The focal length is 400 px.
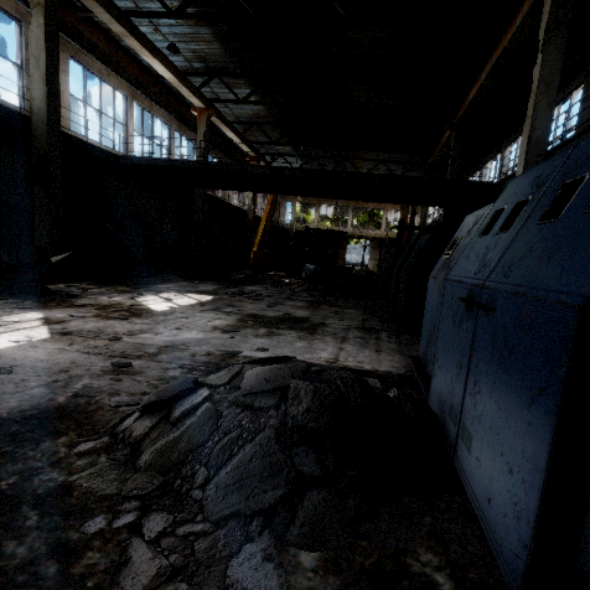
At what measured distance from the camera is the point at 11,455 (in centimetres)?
206

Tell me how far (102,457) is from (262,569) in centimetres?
114

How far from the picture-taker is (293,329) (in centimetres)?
618

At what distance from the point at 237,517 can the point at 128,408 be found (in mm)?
1444

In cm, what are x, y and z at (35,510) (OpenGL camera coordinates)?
(-106, -89, -164)

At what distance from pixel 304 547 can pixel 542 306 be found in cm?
128

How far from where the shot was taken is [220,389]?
225cm

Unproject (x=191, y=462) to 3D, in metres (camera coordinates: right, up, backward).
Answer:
(-0.49, -0.82, -1.89)

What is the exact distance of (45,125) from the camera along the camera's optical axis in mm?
11244

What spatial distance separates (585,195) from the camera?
1.55m

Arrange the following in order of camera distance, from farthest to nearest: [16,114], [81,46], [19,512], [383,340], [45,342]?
[81,46] > [16,114] > [383,340] > [45,342] > [19,512]

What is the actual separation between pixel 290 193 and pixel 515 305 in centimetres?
1765

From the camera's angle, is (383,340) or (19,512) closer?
(19,512)

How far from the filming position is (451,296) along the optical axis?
2.86 meters

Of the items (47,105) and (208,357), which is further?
(47,105)

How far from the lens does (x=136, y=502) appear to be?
1.71 metres

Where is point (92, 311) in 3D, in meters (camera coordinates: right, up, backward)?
(-3.08, -0.29, -6.32)

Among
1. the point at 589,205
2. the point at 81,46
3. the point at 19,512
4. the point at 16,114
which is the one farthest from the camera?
the point at 81,46

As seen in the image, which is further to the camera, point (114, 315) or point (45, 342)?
point (114, 315)

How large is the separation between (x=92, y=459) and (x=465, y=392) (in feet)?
6.71

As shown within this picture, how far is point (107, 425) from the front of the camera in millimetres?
2351

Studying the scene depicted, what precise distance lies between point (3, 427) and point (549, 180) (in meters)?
3.36

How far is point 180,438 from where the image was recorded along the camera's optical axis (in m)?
2.04
